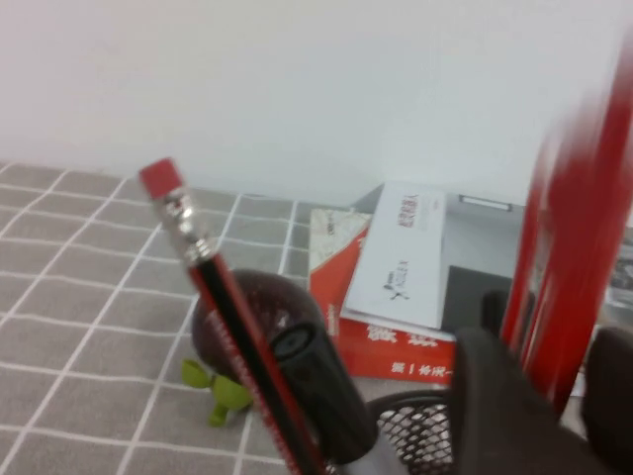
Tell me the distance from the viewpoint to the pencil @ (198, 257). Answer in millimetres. 88
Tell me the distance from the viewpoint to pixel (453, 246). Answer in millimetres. 432
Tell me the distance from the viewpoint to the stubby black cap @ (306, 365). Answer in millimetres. 132
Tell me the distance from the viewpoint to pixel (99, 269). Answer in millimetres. 411
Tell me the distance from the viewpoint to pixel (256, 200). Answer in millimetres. 533
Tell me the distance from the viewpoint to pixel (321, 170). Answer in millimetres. 514
